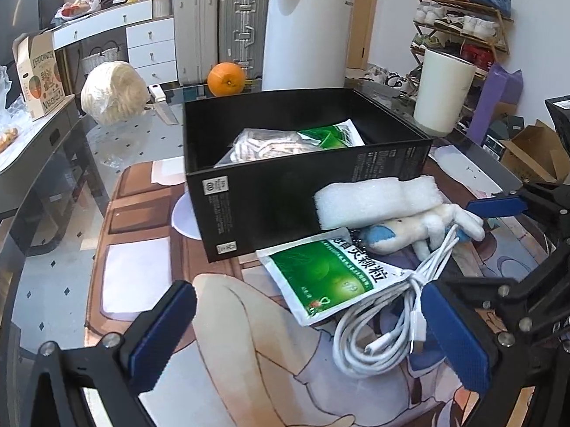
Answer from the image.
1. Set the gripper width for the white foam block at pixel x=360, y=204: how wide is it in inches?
1.0 in
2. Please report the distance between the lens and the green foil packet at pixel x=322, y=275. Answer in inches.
5.9 in
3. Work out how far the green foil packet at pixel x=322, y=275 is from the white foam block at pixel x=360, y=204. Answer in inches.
1.8 in
